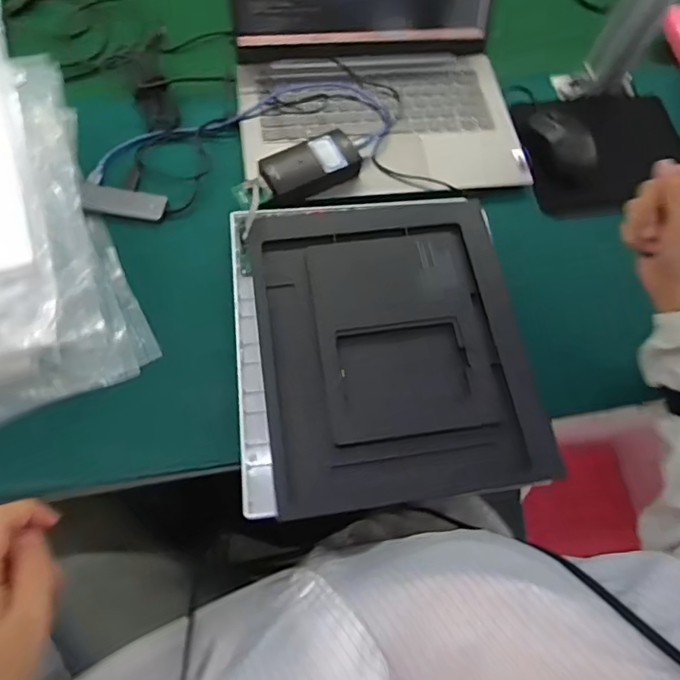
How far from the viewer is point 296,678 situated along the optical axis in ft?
0.916

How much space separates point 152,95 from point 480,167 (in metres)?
0.402

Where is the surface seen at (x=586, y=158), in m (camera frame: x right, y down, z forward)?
(0.294, -0.216, 0.641)

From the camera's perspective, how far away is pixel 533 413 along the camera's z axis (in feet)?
1.589

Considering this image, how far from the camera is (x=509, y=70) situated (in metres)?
1.101

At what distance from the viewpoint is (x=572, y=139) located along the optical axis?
2.127ft

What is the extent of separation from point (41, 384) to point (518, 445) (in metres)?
0.434

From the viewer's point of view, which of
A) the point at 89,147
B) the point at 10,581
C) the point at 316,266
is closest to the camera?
the point at 10,581

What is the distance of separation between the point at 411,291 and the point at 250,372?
0.177m

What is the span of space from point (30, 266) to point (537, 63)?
997 millimetres

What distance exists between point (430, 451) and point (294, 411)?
12.3 centimetres

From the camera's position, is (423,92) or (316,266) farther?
(423,92)

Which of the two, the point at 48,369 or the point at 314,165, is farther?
the point at 314,165

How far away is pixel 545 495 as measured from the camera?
3.808ft

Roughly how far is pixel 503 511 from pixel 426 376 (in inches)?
12.86

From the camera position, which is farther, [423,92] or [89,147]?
[423,92]

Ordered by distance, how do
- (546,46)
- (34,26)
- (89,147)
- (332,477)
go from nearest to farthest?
(332,477) → (89,147) → (34,26) → (546,46)

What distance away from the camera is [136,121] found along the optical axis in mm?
626

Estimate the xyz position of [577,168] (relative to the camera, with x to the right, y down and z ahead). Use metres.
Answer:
(0.283, -0.205, 0.640)

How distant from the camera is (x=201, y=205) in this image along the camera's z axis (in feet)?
1.948

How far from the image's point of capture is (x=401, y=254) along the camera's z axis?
55.6 cm

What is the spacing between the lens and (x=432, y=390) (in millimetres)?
493

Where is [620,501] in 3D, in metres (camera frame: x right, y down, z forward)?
(0.577, 0.332, 1.106)
